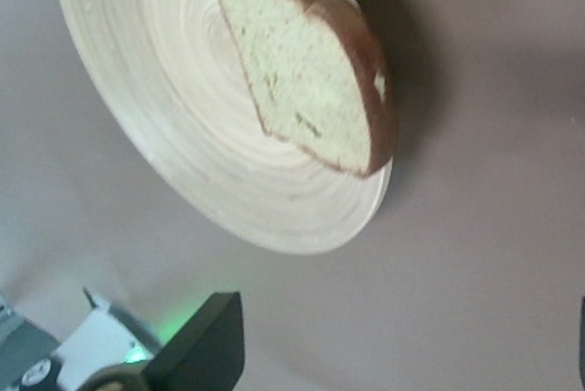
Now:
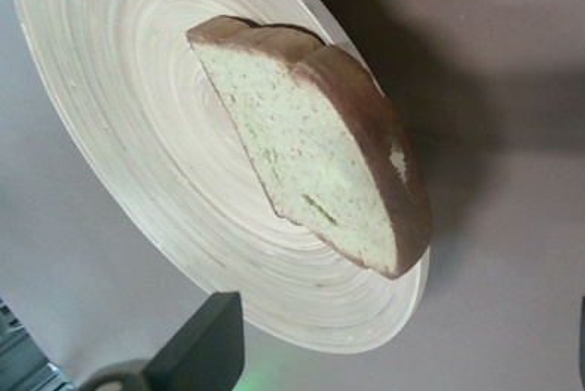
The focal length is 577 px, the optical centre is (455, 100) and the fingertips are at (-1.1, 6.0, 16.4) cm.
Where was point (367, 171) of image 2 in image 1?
[357, 89]
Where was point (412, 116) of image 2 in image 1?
[388, 56]
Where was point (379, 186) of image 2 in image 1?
[364, 101]
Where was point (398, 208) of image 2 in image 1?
[376, 120]
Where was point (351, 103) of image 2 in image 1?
[350, 38]
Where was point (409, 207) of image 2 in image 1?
[383, 120]
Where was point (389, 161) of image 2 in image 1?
[373, 84]
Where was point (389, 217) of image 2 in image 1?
[369, 127]
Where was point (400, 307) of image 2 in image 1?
[363, 209]
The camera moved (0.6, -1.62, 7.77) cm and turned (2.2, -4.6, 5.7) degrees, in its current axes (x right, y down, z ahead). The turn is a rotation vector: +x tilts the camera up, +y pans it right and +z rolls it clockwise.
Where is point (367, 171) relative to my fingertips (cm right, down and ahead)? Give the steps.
Same point in image 1: (357, 89)
Lens distortion: small
With the camera's turn undone = (357, 89) rotated by (-2.2, 4.6, -5.7) degrees = (405, 119)
Disparity in y = 119 - 171 = -52 px
Pixels from centre = 119 - 100 = 19 px
Depth = (focal length * move down - pixels from centre * move ahead) / disparity = (577 * (-1.62) - 19 * 7.77) / (-52) = (-934.74 - 147.63) / (-52) = -1082.37 / (-52) = 20.8 cm
Right of the camera = (x - centre x) * depth / focal length = (367 - 455) * 20.8 / 577 = -3.2 cm
Down from the camera = (y - centre y) * depth / focal length = (171 - 100) * 20.8 / 577 = 2.6 cm
Offset = (right, down, depth) - fingertips = (-3.2, 2.6, 20.8) - (-1.1, 6.0, 16.4) = (-2.1, -3.4, 4.4) cm
Between the fingers? no
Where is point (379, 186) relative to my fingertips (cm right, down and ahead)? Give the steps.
Same point in image 1: (364, 101)
Lens distortion: small
With the camera's turn undone = (364, 101) rotated by (-2.2, 4.6, -5.7) degrees = (412, 130)
Disparity in y = 130 - 186 = -56 px
Pixels from centre = 130 - 100 = 30 px
Depth = (focal length * move down - pixels from centre * move ahead) / disparity = (577 * (-1.62) - 30 * 7.77) / (-56) = (-934.74 - 233.1) / (-56) = -1167.84 / (-56) = 20.9 cm
Right of the camera = (x - centre x) * depth / focal length = (379 - 455) * 20.9 / 577 = -2.8 cm
Down from the camera = (y - centre y) * depth / focal length = (186 - 100) * 20.9 / 577 = 3.1 cm
Offset = (right, down, depth) - fingertips = (-2.8, 3.1, 20.9) - (-1.1, 6.0, 16.4) = (-1.7, -2.9, 4.5) cm
Between the fingers? no
